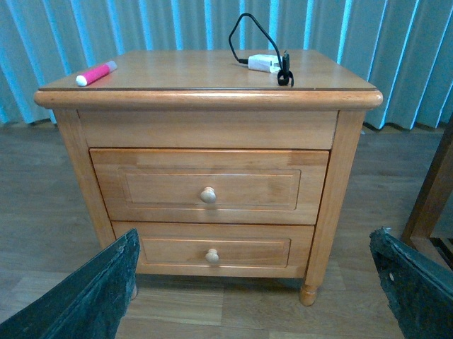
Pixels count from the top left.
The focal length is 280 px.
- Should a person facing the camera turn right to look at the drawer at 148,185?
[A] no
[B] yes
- [B]
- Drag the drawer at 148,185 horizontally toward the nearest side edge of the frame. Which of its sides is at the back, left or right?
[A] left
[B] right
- [B]
